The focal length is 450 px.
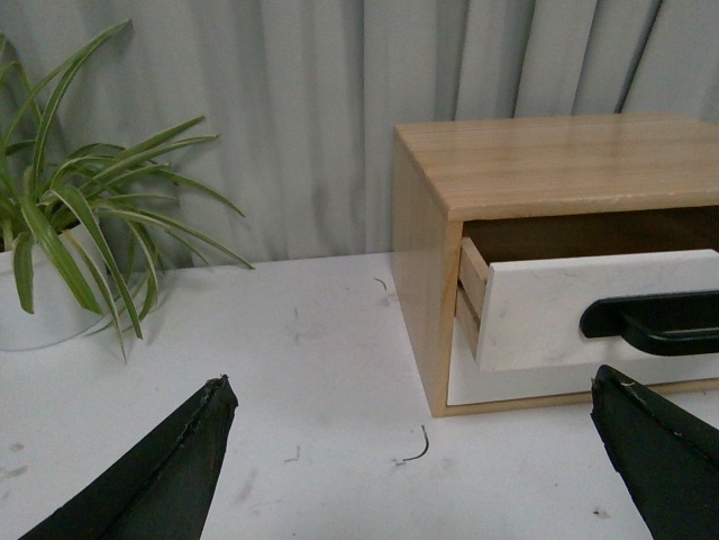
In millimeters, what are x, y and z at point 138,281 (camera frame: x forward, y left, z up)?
(621, 307, -8)

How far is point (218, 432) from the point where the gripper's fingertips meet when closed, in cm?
4.1

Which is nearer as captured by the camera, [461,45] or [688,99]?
[461,45]

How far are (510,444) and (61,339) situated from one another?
0.51 metres

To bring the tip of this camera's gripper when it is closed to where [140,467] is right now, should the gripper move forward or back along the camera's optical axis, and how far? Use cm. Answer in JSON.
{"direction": "back", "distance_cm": 3.0}

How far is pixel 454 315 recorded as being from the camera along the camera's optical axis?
0.35m

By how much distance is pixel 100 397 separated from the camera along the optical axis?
0.45 metres

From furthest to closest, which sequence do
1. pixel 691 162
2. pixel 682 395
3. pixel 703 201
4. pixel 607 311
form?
pixel 682 395, pixel 691 162, pixel 703 201, pixel 607 311

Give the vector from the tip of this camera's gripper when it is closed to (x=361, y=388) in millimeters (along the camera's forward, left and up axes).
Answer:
(351, 7, -92)

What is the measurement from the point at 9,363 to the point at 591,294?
584 millimetres

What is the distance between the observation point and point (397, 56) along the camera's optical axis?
1.742 feet

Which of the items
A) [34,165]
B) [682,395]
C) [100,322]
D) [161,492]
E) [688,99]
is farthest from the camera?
[688,99]

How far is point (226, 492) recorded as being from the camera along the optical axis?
35.7 cm

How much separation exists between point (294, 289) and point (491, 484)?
0.35 m

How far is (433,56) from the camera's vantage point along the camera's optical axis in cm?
53.8

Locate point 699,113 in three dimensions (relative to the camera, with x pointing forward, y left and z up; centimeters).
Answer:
(61.9, -47.3, 22.7)

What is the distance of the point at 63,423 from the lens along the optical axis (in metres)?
0.42

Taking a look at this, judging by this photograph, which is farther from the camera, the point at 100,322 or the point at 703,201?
the point at 100,322

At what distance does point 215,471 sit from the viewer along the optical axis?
90 mm

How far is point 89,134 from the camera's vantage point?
1.794ft

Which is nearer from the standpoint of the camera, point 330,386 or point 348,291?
point 330,386

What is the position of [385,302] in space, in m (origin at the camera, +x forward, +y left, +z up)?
(0.583, -0.034, -0.033)

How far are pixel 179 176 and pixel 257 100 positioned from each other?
142mm

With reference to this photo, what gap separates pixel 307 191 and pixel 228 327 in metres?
0.21

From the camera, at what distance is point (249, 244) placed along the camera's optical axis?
0.66 m

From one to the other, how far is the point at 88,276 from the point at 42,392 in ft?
0.42

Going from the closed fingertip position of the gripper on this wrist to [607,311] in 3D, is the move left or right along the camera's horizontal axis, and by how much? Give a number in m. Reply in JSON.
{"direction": "right", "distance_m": 0.143}
